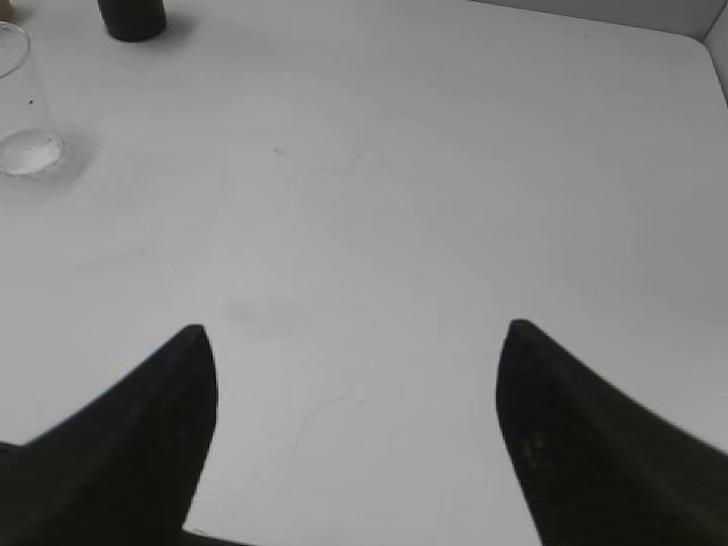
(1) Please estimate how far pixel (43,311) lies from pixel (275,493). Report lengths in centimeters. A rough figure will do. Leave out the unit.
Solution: 20
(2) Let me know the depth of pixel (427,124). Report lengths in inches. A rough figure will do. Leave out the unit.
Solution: 20
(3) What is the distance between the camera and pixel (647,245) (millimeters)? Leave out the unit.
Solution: 436
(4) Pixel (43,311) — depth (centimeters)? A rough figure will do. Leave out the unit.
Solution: 37
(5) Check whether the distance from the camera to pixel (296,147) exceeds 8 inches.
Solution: Yes
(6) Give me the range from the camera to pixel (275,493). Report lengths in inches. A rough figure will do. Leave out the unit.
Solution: 12
